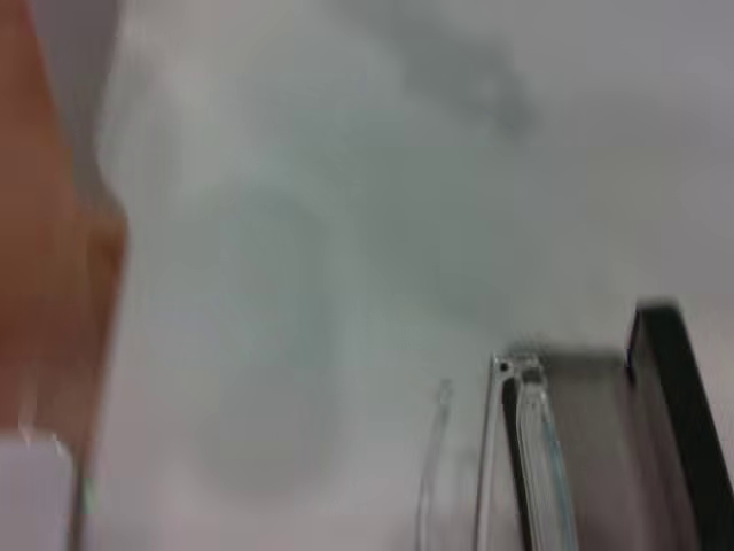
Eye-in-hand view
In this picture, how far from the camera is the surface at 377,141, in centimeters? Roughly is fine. around 44 cm
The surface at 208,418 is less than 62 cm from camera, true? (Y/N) Y
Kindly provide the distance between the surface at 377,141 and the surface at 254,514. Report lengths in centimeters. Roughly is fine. around 23 cm
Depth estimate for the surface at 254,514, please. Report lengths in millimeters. around 331 mm
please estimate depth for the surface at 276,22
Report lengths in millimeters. around 471 mm
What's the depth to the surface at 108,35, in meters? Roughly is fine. around 0.44 m
